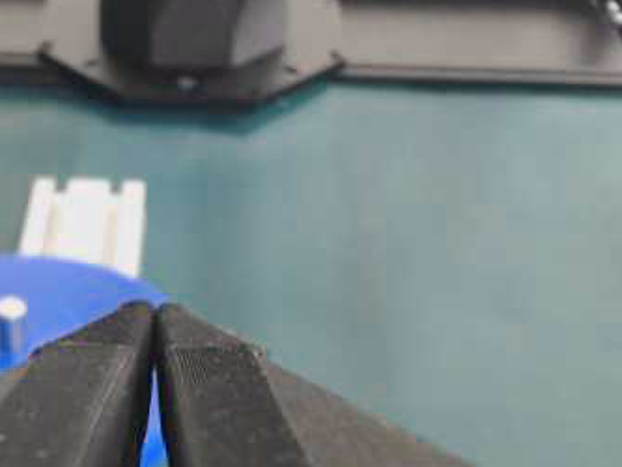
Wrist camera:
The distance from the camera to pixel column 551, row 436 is 0.434 meters.
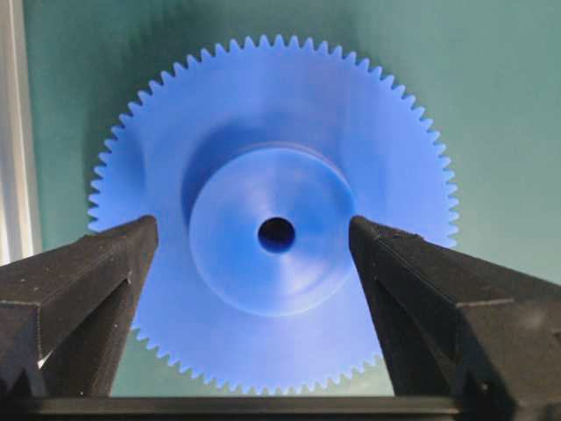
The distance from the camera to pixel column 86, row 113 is 0.180 meters.
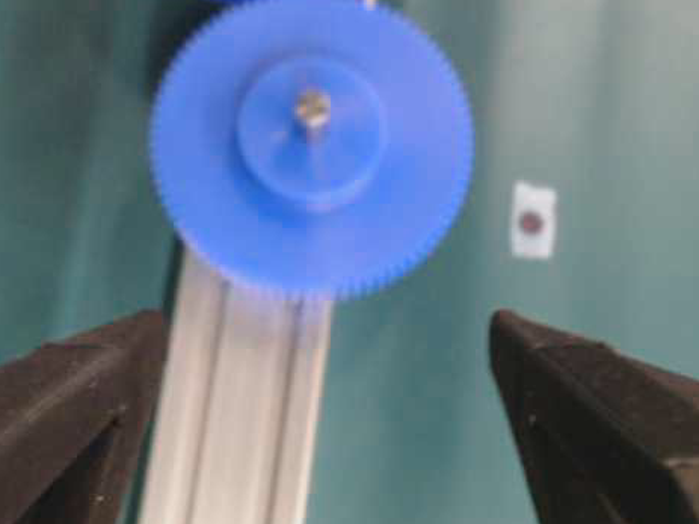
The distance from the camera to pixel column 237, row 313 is 0.380 meters.
